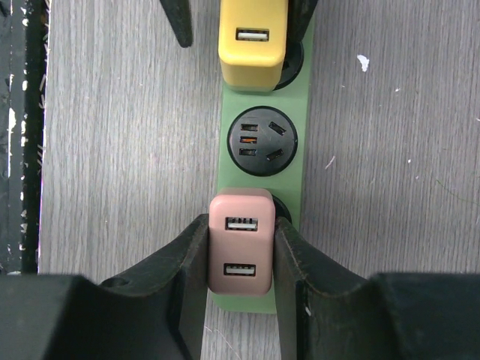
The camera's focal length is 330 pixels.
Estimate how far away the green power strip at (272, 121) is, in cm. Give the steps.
True size: about 4.5 cm
Opposite edges: (221, 118), (306, 124)
Size in the image = sqrt((306 - 221)^2 + (124 - 118)^2) = 85 px
Depth = focal length * true size / size in the image = 330 * 4.5 / 85 = 17.5 cm
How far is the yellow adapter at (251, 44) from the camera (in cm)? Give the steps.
True size: about 2.6 cm
Opposite edges: (218, 43), (285, 46)
Size in the image = sqrt((285 - 218)^2 + (46 - 43)^2) = 67 px
Depth = focal length * true size / size in the image = 330 * 2.6 / 67 = 12.8 cm
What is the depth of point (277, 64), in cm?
12.7
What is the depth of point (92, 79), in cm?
19.3
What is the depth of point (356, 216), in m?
0.20
